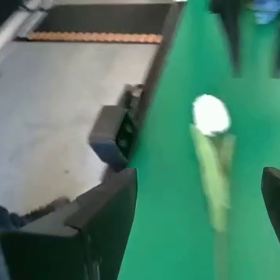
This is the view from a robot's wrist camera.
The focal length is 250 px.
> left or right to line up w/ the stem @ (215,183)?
right
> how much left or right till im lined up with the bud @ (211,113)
right by 2.9 cm
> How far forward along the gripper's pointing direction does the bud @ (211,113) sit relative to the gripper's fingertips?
approx. 17.0 cm
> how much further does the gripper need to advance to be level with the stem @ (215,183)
approx. 12.3 cm
